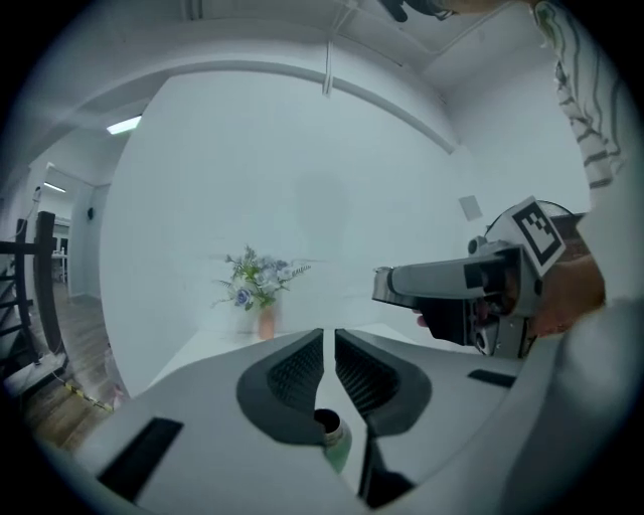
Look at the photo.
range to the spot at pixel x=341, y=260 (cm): 61.9
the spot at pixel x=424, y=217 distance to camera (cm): 79.6
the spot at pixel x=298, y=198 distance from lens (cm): 56.7
